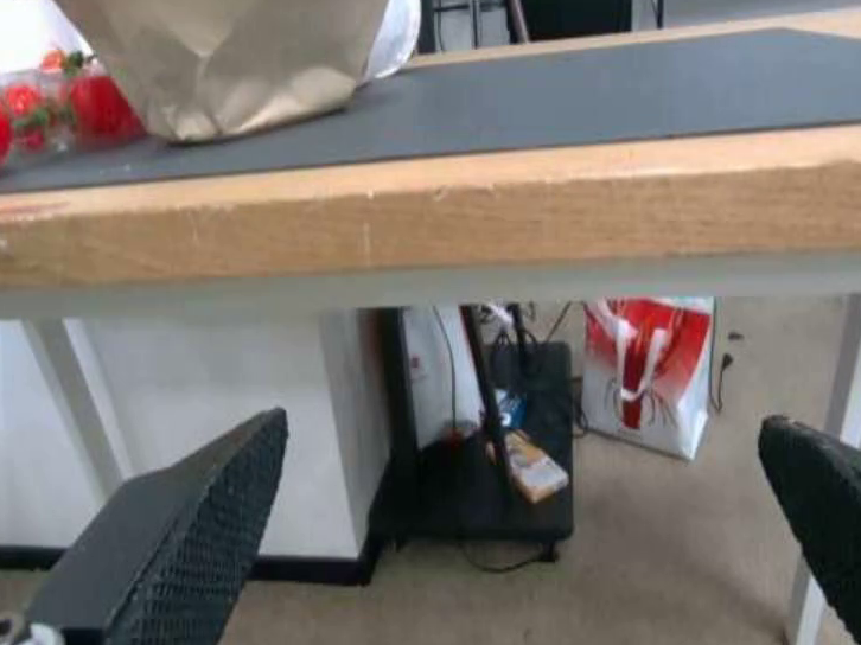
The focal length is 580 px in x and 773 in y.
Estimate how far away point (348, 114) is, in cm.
32.2
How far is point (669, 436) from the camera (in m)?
1.35
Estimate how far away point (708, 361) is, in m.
1.32
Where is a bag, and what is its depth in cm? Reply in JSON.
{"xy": [645, 396], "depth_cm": 132.6}
